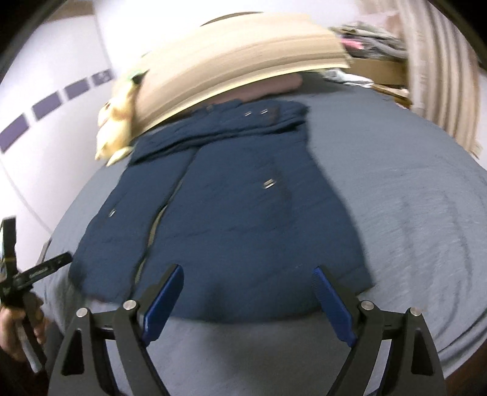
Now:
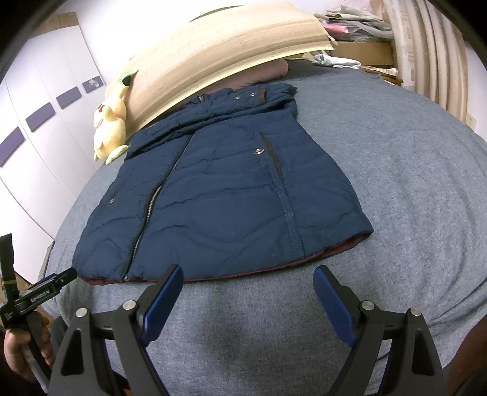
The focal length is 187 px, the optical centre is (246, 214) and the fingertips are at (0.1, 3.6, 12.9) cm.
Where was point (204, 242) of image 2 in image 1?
[208, 284]
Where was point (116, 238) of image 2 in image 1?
[117, 260]
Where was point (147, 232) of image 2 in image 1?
[149, 260]
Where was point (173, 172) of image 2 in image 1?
[178, 192]
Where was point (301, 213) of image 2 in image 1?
[306, 265]
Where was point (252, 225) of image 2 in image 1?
[256, 274]
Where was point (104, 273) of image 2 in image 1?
[104, 296]
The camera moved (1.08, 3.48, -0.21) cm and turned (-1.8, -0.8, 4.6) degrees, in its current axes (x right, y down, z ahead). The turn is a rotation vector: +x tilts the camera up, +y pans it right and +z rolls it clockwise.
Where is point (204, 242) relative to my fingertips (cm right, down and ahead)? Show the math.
Same point in image 1: (208, 284)
Lens distortion: too large to triangulate
Depth by eye ≈ 16.4 cm
Right of the camera = (x - centre x) · depth / focal length = (204 - 246) · 16.4 / 187 = -3.7 cm
Down from the camera = (y - centre y) · depth / focal length = (242 - 214) · 16.4 / 187 = 2.5 cm
From the fingertips = (right, down, depth) - fingertips = (-3.7, 2.5, 16.4) - (0.1, 3.6, 12.9) = (-3.8, -1.1, 3.5) cm
Would closing now pinch that exact spot? no
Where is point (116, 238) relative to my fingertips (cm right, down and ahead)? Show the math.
Same point in image 1: (117, 260)
Lens distortion: too large to triangulate
Depth by eye ≈ 20.5 cm
Right of the camera ≈ -17.3 cm
Down from the camera ≈ 3.2 cm
From the fingertips = (right, down, depth) - fingertips = (-17.3, 3.2, 20.5) - (0.1, 3.6, 12.9) = (-17.4, -0.4, 7.6) cm
Would closing now pinch that exact spot? no
